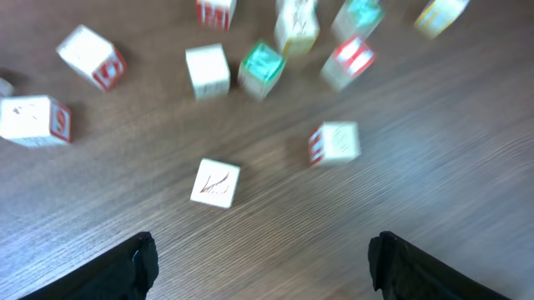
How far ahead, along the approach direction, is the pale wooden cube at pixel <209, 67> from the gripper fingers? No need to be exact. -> 16 cm or so.
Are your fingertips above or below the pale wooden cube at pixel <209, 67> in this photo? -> In the photo, the fingertips are below the pale wooden cube at pixel <209, 67>.
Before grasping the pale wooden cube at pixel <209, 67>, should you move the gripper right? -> no
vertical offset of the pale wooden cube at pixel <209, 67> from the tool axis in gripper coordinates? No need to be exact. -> Go 4 cm up.
